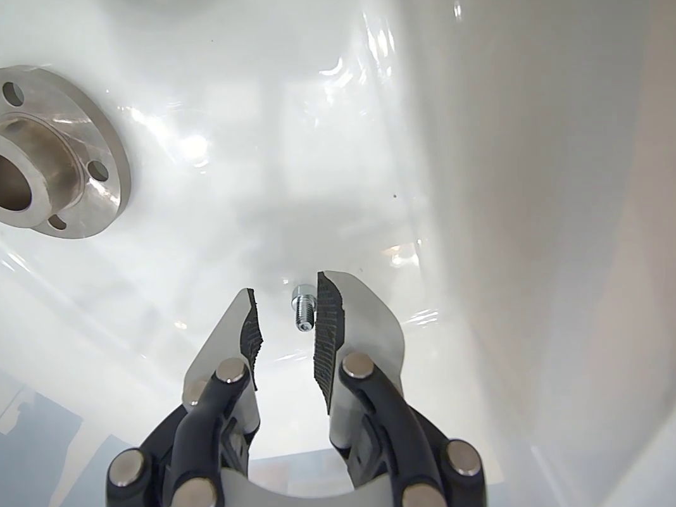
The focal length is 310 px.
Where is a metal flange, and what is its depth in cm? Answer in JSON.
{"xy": [37, 156], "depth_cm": 8.3}
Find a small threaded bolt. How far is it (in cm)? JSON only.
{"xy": [304, 295], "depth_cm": 13.9}
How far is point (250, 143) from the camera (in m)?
0.100
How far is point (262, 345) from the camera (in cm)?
16.7
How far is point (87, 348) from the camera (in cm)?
17.1
